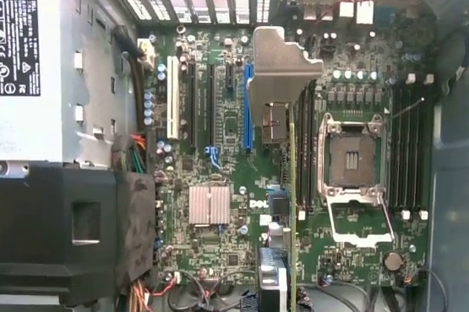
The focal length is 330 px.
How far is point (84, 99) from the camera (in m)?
0.253
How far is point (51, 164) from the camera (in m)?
0.222
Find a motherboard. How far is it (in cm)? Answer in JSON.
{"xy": [363, 117], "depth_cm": 36.9}
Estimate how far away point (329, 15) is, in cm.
34.7
